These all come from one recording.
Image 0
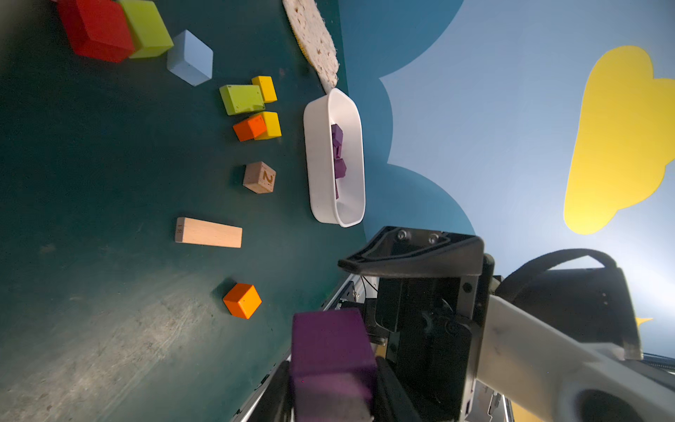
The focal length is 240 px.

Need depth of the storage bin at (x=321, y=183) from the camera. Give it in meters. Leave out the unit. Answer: 0.448
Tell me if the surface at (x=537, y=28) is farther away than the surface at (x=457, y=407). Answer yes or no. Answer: Yes
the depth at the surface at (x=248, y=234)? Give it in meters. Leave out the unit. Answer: 0.332
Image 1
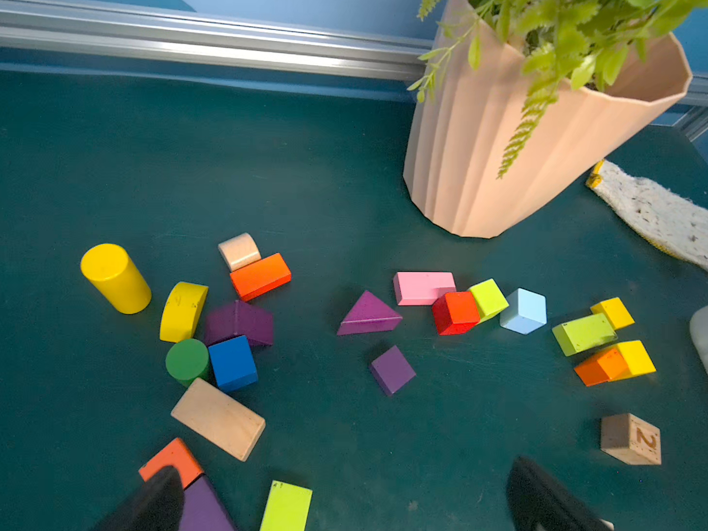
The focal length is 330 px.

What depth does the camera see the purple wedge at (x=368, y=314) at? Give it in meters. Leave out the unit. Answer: 0.282
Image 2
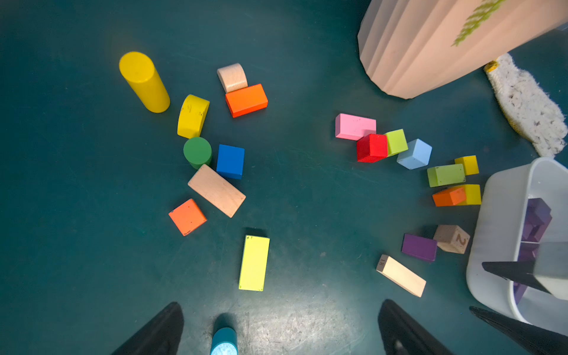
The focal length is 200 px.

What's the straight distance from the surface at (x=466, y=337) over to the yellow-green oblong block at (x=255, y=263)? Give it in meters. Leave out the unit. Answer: 0.367
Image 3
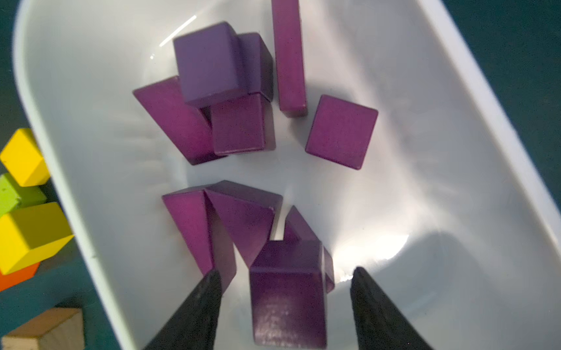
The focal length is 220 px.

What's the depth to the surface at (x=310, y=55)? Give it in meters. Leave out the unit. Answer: 0.134
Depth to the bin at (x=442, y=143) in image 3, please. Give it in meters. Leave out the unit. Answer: 0.095
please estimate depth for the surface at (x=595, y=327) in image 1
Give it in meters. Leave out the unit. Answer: 0.346
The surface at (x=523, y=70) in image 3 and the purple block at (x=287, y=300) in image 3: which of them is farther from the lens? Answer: surface at (x=523, y=70) in image 3
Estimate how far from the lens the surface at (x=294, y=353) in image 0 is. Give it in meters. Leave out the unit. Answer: 0.085
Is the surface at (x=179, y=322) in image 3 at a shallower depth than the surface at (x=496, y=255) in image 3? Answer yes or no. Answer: Yes
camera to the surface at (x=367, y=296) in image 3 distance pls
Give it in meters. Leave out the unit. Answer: 0.086
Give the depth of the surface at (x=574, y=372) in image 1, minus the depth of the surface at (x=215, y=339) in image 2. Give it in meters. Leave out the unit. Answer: 0.111
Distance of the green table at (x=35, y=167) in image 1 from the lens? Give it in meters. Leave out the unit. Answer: 0.308
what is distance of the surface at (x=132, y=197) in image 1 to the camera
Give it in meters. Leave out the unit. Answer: 0.316
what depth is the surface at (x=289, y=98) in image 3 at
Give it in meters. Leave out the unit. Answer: 0.111
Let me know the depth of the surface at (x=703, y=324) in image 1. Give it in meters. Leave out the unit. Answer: 0.372
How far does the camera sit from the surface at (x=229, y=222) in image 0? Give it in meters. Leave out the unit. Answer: 0.303
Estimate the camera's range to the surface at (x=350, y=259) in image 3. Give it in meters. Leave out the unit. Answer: 0.142
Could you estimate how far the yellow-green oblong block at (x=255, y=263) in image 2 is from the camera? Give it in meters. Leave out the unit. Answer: 0.240
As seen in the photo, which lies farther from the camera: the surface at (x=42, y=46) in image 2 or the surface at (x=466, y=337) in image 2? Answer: surface at (x=466, y=337) in image 2
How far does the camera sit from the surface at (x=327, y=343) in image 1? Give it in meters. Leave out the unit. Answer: 0.291
